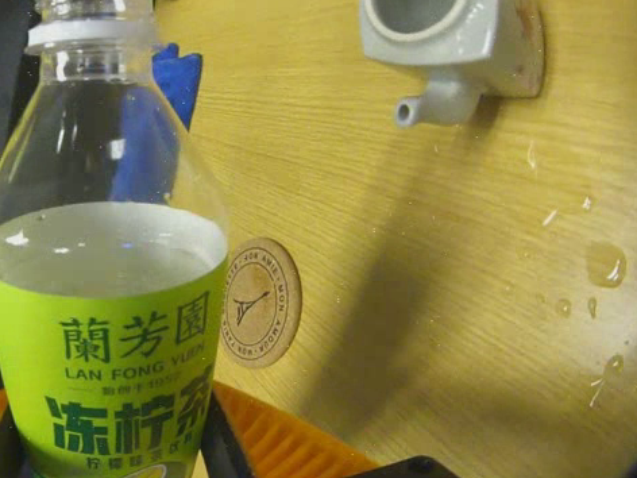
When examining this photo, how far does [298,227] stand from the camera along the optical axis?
0.270 m

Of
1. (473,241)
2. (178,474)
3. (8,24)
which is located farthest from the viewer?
(8,24)

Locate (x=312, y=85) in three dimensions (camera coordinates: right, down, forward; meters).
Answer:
(0.003, -0.110, 0.269)

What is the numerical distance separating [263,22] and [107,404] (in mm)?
331

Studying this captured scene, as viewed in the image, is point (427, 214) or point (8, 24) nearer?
point (427, 214)

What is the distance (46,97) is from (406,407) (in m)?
0.202

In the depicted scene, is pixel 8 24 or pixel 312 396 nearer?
pixel 312 396

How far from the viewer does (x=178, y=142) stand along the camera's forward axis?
8.7 centimetres

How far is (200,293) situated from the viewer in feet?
0.284

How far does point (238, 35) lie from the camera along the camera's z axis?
1.110 feet

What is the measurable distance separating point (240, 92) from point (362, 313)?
222 mm

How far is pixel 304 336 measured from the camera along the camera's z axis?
0.255 m

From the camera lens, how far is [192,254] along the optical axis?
83 millimetres

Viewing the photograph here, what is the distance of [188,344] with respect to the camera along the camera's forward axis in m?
0.088

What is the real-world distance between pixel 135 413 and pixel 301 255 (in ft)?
0.613

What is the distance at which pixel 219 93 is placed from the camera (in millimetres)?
359

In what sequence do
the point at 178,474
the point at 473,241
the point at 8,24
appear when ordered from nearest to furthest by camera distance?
1. the point at 178,474
2. the point at 473,241
3. the point at 8,24

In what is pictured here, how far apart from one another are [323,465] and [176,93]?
413 mm

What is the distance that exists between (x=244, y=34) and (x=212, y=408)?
330mm

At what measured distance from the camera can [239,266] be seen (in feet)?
1.027

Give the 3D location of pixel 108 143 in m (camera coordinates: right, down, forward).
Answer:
(-0.040, -0.021, 0.074)

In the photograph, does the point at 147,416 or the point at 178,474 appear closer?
the point at 147,416

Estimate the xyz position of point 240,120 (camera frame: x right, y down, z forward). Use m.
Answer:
(-0.058, -0.106, 0.331)
